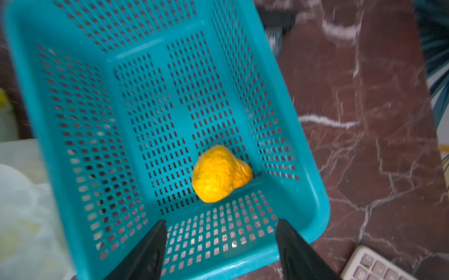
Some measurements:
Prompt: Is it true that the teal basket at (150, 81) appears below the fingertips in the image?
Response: no

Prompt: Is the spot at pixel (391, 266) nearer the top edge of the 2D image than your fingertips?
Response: no

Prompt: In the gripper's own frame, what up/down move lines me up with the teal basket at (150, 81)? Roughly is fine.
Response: up 5 cm

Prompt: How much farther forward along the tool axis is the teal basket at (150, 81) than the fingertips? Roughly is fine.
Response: 22 cm

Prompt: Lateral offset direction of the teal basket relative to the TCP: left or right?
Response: left

